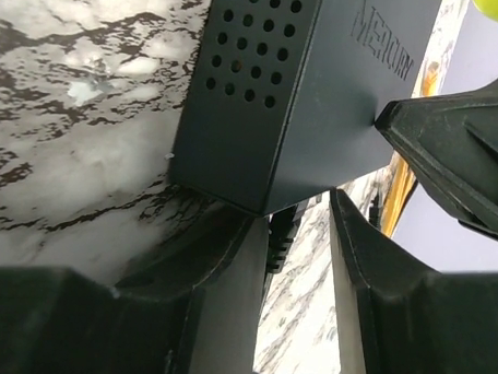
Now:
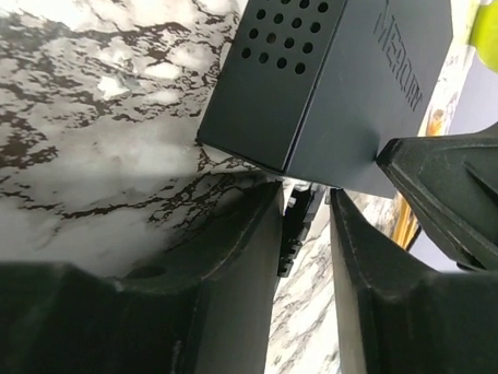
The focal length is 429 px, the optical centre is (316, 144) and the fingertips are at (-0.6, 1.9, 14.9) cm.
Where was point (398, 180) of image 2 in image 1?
[397, 144]
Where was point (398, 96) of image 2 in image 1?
[386, 76]
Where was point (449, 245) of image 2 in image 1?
[450, 204]
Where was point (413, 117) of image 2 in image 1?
[405, 85]
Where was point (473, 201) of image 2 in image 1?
[474, 161]
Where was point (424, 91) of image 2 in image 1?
[415, 56]
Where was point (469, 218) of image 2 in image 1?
[469, 178]
